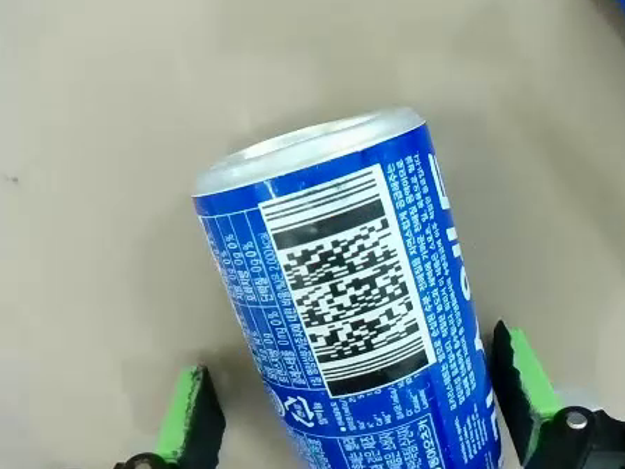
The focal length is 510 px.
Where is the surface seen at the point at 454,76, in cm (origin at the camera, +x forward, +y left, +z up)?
(12.7, -3.8, 4.2)

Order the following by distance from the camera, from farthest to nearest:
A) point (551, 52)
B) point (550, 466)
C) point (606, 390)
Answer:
point (606, 390), point (551, 52), point (550, 466)

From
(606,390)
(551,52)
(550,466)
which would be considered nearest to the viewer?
(550,466)

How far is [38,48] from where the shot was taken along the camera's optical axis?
13.0 cm

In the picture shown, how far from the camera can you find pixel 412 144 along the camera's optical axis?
91 mm

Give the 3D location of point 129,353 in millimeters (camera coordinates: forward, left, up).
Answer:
(152, 59, -38)

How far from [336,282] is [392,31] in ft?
0.242

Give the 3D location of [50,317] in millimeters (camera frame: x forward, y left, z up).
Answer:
(151, 87, -28)

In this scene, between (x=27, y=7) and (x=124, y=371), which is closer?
(x=27, y=7)

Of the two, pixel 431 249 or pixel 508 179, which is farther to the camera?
pixel 508 179

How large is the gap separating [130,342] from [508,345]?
11.5cm

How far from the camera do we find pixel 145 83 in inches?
5.18

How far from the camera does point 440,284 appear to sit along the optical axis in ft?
0.311

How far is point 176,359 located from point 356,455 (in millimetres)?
74

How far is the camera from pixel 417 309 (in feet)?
0.303

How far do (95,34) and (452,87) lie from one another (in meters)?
0.102

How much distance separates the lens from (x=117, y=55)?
5.12 inches

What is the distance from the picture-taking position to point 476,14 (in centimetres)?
12.3

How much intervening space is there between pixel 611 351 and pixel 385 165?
11.6 cm

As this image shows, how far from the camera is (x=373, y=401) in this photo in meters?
0.094

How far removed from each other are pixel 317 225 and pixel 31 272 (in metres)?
0.112

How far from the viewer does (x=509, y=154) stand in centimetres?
13.1
